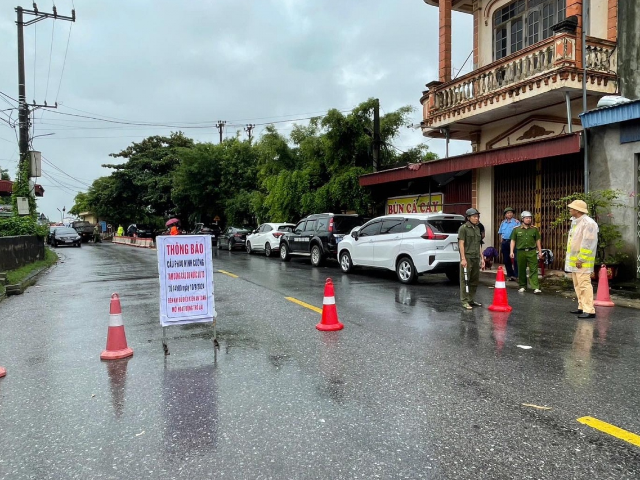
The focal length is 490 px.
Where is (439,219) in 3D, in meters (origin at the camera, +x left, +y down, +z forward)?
(-2.84, -0.49, 11.62)

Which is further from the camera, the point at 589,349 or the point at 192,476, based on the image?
the point at 589,349

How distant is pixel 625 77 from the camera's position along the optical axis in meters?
12.8

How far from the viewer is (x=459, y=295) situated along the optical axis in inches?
400

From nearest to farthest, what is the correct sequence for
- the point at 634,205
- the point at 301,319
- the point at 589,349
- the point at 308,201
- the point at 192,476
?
the point at 192,476 → the point at 589,349 → the point at 301,319 → the point at 634,205 → the point at 308,201

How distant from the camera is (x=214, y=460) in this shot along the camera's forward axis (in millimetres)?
3188

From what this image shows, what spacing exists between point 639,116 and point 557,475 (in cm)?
1024

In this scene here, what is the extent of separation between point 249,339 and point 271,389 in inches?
77.8

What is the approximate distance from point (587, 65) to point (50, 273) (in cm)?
1747

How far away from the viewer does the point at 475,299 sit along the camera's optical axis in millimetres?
9624

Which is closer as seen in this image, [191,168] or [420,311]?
[420,311]

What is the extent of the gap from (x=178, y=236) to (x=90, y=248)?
97.2ft

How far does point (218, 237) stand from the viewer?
1144 inches

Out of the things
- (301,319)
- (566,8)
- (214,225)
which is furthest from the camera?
(214,225)

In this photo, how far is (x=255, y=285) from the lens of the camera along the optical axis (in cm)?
1169

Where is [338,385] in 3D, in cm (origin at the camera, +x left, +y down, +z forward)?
(-17, 135, 454)

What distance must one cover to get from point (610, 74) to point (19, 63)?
22.3 metres

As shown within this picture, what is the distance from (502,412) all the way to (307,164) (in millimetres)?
19715

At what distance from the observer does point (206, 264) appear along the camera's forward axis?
20.9 ft

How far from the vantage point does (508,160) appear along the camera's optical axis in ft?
44.2

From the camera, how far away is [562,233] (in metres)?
13.3

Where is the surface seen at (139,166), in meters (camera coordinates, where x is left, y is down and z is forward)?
(16.93, -6.85, 46.00)

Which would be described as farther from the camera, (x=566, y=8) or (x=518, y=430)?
(x=566, y=8)
